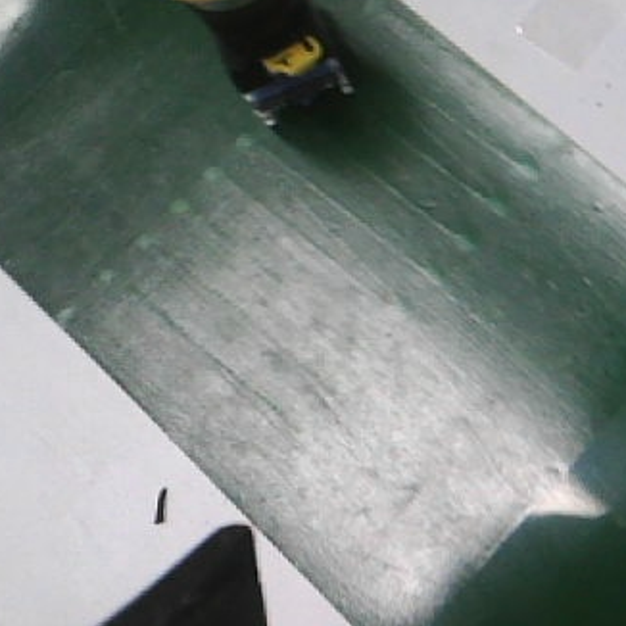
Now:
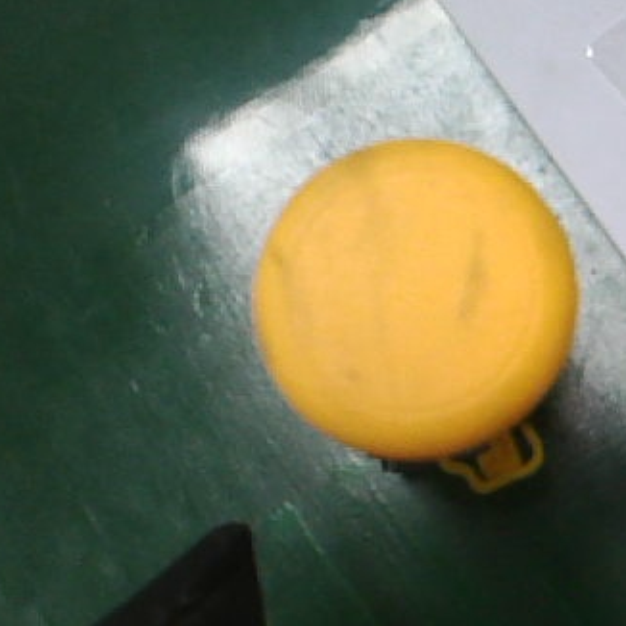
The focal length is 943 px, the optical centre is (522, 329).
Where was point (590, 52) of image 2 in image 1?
[519, 30]
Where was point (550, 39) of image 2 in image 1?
[489, 28]
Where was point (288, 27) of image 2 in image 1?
hidden
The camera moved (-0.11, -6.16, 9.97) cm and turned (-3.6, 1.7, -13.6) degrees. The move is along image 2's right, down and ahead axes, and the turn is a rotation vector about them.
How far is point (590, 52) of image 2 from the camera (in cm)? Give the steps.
Same point in image 1: (519, 30)
Lens distortion: small
Corrected for the turn = (519, 30) rotated by (3.6, -1.7, 13.6) degrees = (570, -31)
Disparity in y = -31 - 52 = -83 px
Pixels from centre = -31 - 329 = -360 px
Depth = (focal length · move down - pixels from centre · move ahead) / disparity = (943 · (-6.16) - (-360) · 9.97) / (-83) = (-5808.88 - (-3589.2)) / (-83) = -2219.68 / (-83) = 26.7 cm
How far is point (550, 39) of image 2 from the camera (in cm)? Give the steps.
Same point in image 1: (489, 28)
Lens distortion: small
Corrected for the turn = (489, 28) rotated by (3.6, -1.7, 13.6) degrees = (541, -41)
Disparity in y = -41 - 39 = -80 px
Pixels from centre = -41 - 329 = -370 px
Depth = (focal length · move down - pixels from centre · move ahead) / disparity = (943 · (-6.16) - (-370) · 9.97) / (-80) = (-5808.88 - (-3688.9)) / (-80) = -2119.98 / (-80) = 26.5 cm
